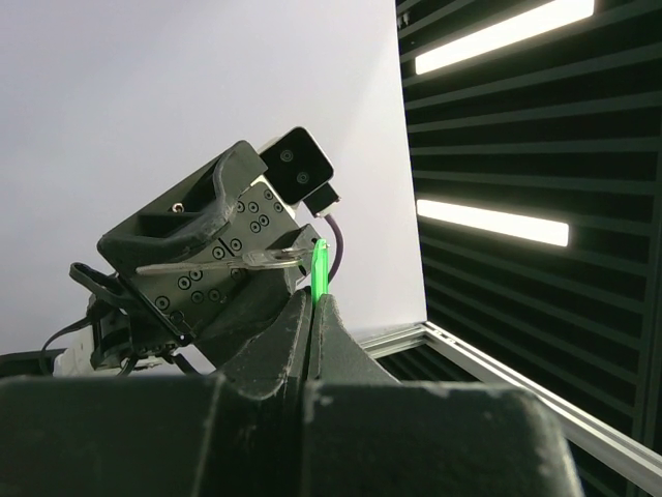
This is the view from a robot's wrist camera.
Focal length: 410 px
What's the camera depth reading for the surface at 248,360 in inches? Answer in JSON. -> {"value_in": 3.3}
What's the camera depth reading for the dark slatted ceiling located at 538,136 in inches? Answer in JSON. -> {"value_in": 71.8}
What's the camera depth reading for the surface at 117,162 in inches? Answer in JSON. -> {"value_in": 23.2}
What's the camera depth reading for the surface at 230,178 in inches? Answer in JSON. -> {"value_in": 8.1}
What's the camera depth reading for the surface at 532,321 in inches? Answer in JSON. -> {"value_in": 81.0}
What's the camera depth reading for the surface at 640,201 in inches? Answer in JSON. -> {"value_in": 58.2}
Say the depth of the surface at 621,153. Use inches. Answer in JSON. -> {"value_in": 59.2}
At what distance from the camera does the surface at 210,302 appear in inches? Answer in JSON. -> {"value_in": 8.0}
